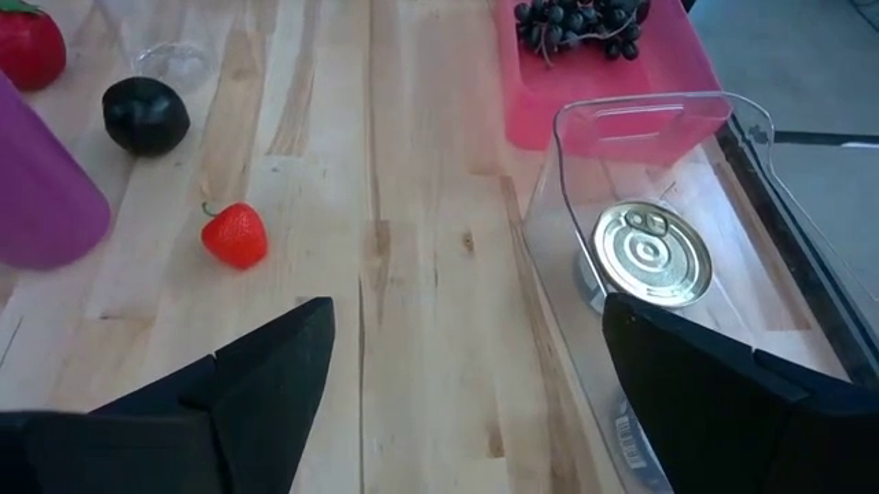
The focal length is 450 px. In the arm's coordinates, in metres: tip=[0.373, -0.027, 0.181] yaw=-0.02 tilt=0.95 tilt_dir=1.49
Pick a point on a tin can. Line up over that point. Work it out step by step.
Tin can: at (648, 251)
Going straight down, the gripper lands at: (427, 451)
Gap right in the image ≈ 0.151 m
Gap up in the image ≈ 0.125 m
Image right, in the arm's axes = (cos(yaw), sin(yaw)) = (cos(-0.02), sin(-0.02)) = (1.000, -0.020)
Image up, in the arm's axes = (-sin(yaw), cos(yaw)) = (0.020, 1.000)
Move = gap right · image right + gap up · image up = 0.151 · (1.000, -0.020) + 0.125 · (0.020, 1.000) = (0.153, 0.122) m
Target = tip + move = (0.373, -0.027) + (0.153, 0.122) = (0.526, 0.095) m
Distance to move = √(0.153² + 0.122²) = 0.196 m
Lined up already (within 0.02 m)? 0.196 ≥ 0.02, so no
